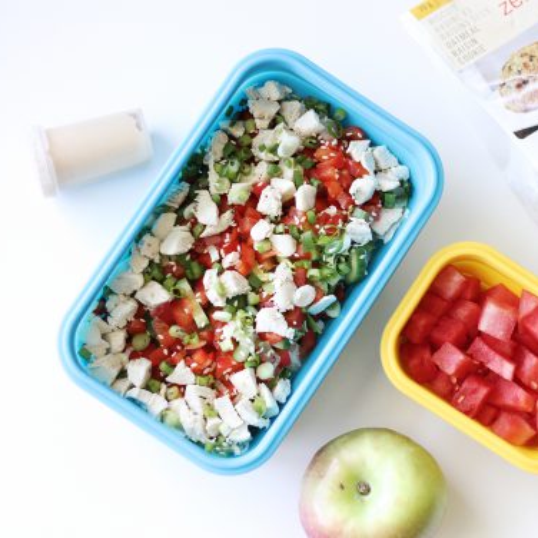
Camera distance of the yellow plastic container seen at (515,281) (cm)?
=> 75.0
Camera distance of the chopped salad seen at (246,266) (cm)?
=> 73.5
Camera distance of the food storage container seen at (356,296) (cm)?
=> 73.2
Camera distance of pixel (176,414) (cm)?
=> 72.3
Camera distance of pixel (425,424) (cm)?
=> 77.7
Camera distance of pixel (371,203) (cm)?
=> 73.9
